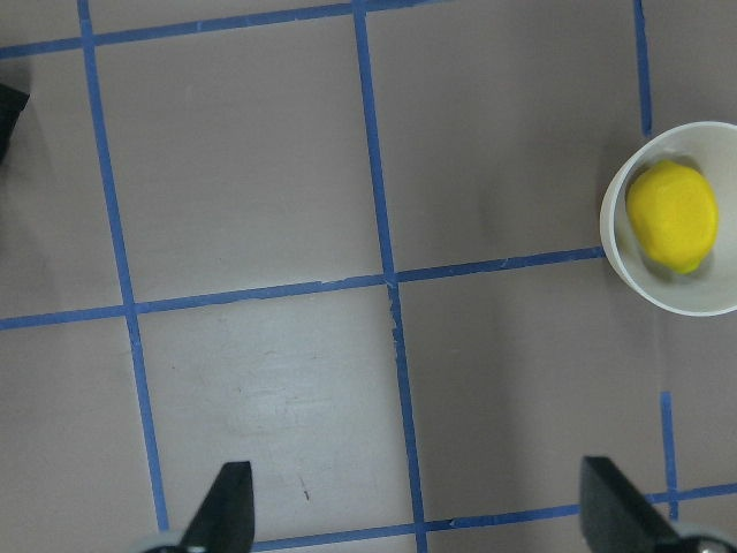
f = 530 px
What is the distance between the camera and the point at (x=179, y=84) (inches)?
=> About 18.5 in.
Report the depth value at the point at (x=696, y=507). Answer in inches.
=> About 20.0 in.
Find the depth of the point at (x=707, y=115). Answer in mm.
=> About 478 mm.
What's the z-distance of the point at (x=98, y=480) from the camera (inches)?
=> About 19.8 in.
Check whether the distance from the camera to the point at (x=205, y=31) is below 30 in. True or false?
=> True.
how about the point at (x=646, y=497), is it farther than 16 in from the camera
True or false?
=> True.
